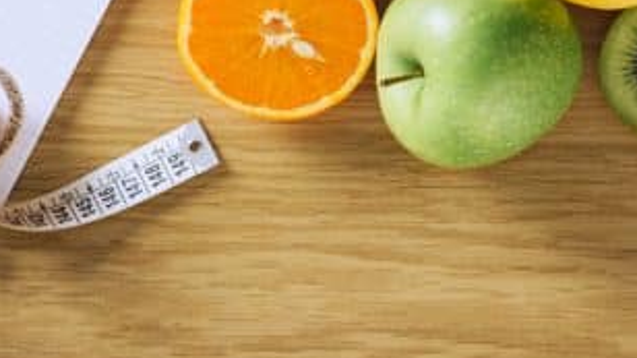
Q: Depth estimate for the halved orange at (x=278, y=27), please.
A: It's roughly 91.7 centimetres from the lens.
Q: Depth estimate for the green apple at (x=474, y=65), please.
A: It's roughly 88.1 centimetres from the lens.
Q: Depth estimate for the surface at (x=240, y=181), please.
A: It's roughly 95.0 centimetres from the lens.
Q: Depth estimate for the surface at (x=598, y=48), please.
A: It's roughly 94.7 centimetres from the lens.
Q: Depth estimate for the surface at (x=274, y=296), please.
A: It's roughly 95.2 centimetres from the lens.
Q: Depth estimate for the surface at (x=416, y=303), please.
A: It's roughly 95.5 centimetres from the lens.
